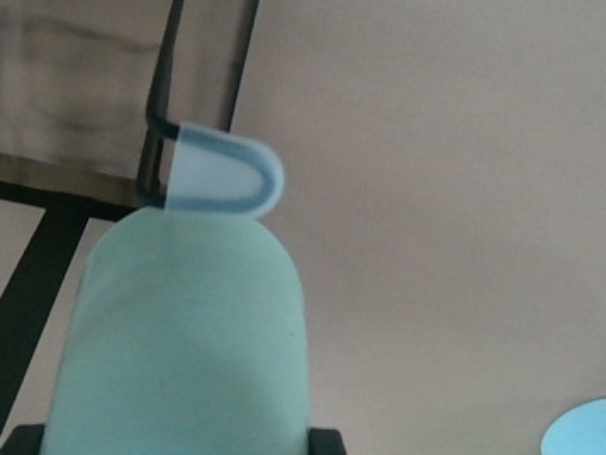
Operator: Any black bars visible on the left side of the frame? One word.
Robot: Yes
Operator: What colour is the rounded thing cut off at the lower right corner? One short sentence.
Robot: It's light blue.
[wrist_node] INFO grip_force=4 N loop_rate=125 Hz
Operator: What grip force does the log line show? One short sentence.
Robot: The log shows a grip force of 4 N.
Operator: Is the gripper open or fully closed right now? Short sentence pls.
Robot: It's open, with its dark tips apart on either side of a rounded object.
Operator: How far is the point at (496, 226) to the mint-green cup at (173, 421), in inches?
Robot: Around 10 inches.
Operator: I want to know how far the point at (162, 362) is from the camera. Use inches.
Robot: That's 5 inches.
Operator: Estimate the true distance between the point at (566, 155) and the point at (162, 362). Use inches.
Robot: Somewhere around 9 inches.
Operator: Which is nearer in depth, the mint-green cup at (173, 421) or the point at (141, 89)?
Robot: The mint-green cup at (173, 421), by the look of it.
